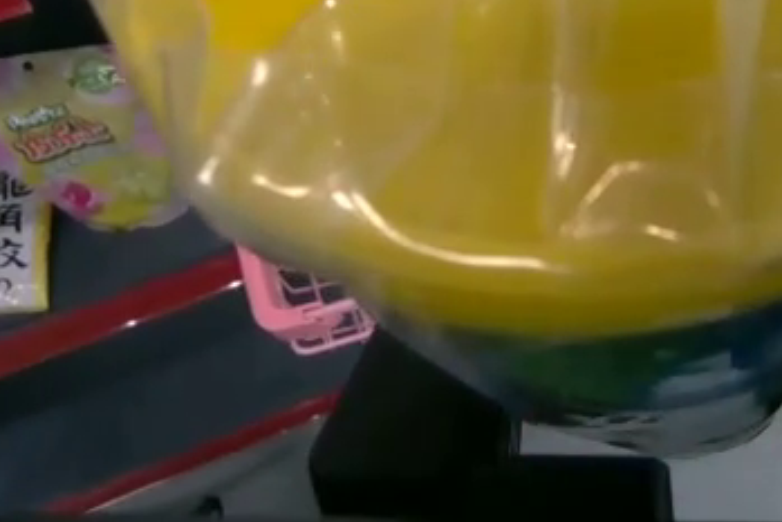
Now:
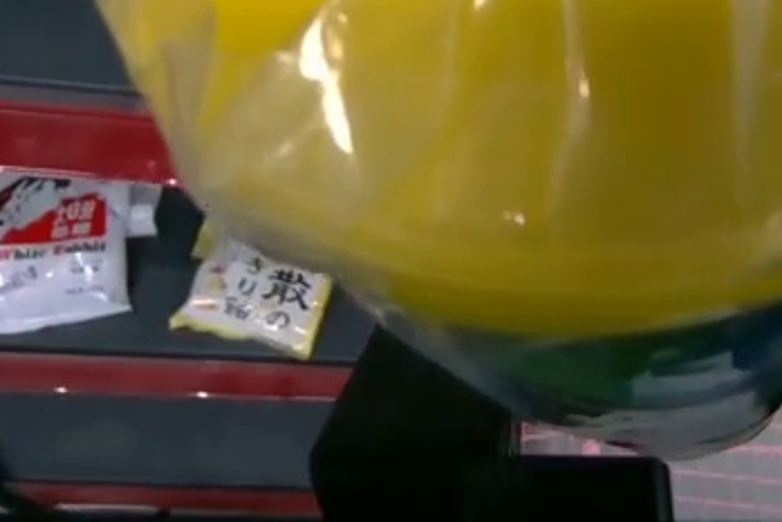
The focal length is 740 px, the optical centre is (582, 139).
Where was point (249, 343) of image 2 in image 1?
out of view
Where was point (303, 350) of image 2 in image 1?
[39, 303]
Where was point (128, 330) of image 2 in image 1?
out of view
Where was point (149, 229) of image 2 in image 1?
out of view
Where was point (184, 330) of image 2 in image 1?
out of view
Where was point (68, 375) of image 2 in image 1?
out of view
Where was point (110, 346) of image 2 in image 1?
out of view
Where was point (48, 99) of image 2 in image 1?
out of view
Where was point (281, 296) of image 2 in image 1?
out of view
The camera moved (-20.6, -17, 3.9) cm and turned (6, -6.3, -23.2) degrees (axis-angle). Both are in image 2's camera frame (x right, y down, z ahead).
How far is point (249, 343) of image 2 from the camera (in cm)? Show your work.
Match in image 1: out of view, so can't triangulate
Depth ≈ 68.7 cm
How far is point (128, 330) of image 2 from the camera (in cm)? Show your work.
Match in image 1: out of view, so can't triangulate
Depth ≈ 68.2 cm
